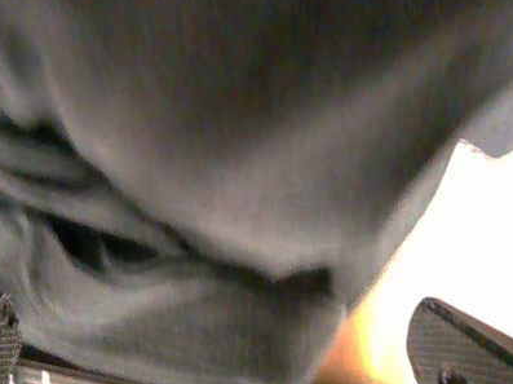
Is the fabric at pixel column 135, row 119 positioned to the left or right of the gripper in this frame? Left.
